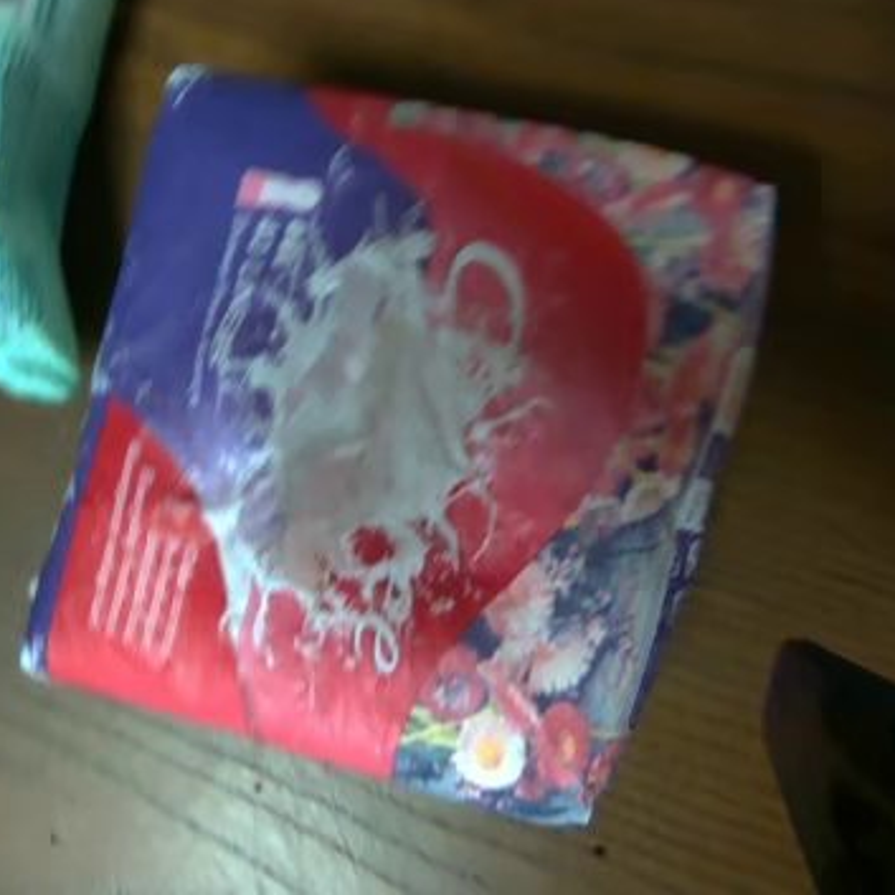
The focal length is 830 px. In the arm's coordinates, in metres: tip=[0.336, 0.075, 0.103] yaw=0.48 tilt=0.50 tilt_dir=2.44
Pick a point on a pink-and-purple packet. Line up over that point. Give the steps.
Pink-and-purple packet: pixel (422, 373)
Going straight down, the gripper lands at: (391, 634)
Offset right in the picture ≈ 0.006 m
Offset up in the picture ≈ 0.048 m
Picture right, in the arm's axes = (cos(yaw), sin(yaw)) = (cos(0.48), sin(0.48)) = (0.887, 0.462)
Picture up, in the arm's axes = (-sin(yaw), cos(yaw)) = (-0.462, 0.887)
Move = offset right * picture right + offset up * picture up = 0.006 * (0.887, 0.462) + 0.048 * (-0.462, 0.887) = (-0.017, 0.045) m
New position = tip + move = (0.336, 0.075) + (-0.017, 0.045) = (0.319, 0.120) m
Length of the move = sqrt((-0.017)^2 + 0.045^2) = 0.048 m
Lined up already (within 0.02 m)? 0.048 >= 0.02, so no
